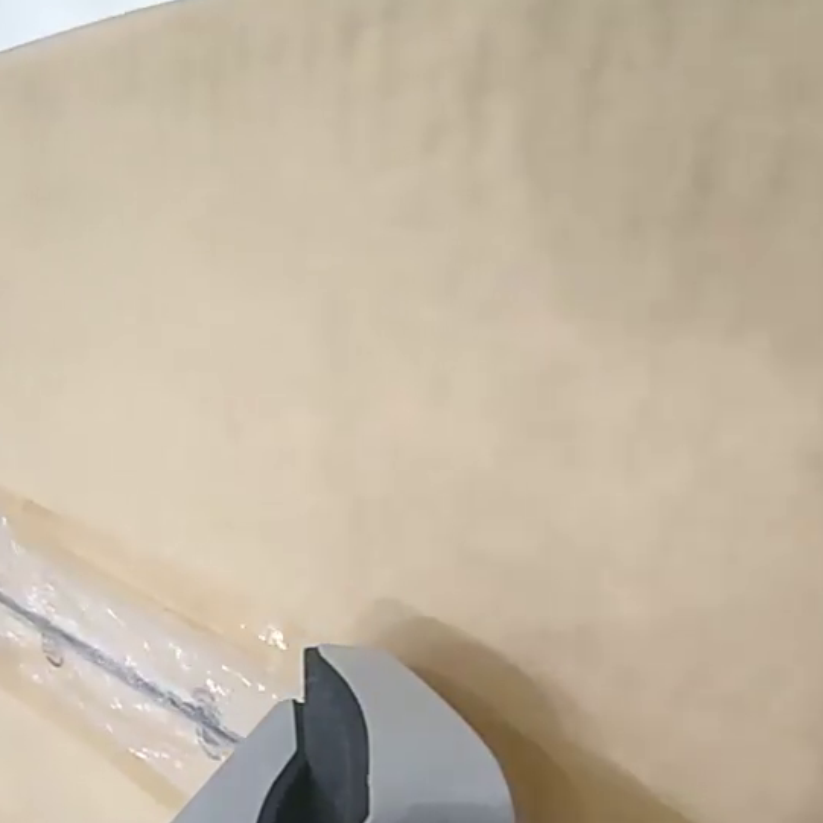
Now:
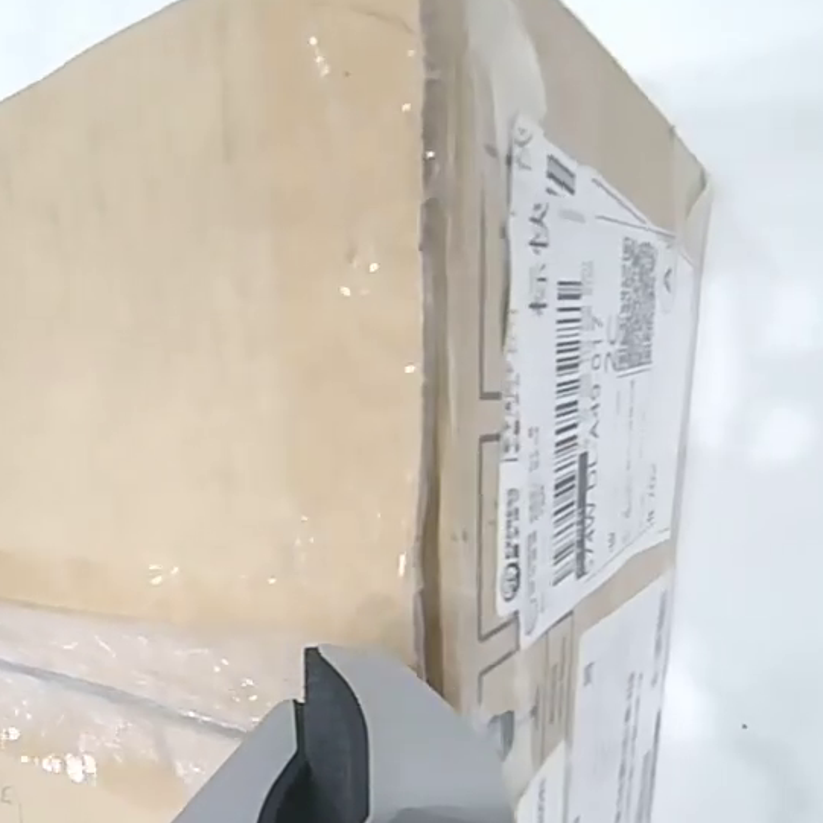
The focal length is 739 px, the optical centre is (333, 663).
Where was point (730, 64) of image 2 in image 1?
out of view
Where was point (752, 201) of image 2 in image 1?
out of view
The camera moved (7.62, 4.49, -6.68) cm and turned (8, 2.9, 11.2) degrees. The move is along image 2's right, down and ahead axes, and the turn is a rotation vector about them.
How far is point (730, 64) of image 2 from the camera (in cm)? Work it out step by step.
Same point in image 1: out of view, so can't triangulate
Estimated depth ≈ 18.5 cm
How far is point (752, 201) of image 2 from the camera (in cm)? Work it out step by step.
Same point in image 1: out of view, so can't triangulate
Estimated depth ≈ 19.4 cm
